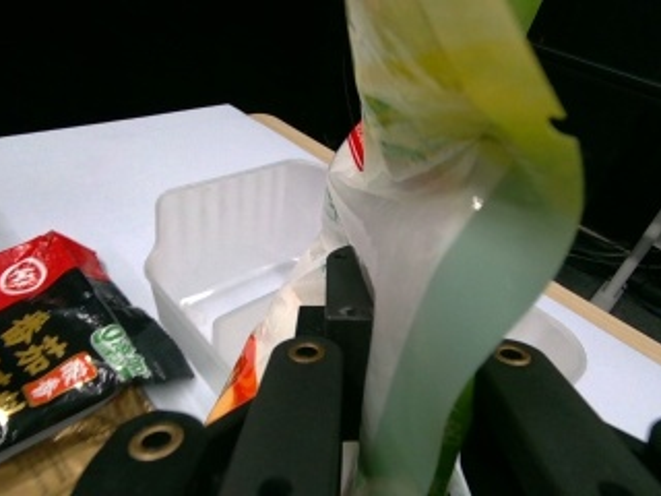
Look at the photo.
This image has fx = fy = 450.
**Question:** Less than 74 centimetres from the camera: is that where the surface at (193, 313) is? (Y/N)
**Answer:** Y

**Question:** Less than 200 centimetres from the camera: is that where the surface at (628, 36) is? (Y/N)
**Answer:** Y

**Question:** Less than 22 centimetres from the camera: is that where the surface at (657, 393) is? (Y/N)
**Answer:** N

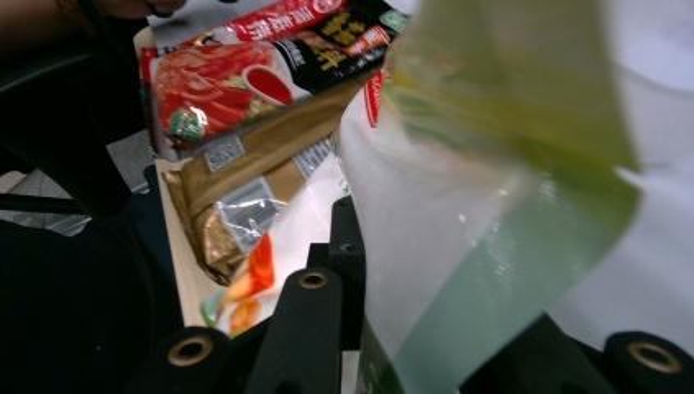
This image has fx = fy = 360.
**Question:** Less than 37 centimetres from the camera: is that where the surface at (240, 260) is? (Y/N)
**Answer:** Y

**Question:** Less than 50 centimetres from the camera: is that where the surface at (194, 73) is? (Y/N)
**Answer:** Y

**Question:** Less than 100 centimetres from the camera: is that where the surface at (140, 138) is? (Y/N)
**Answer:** N

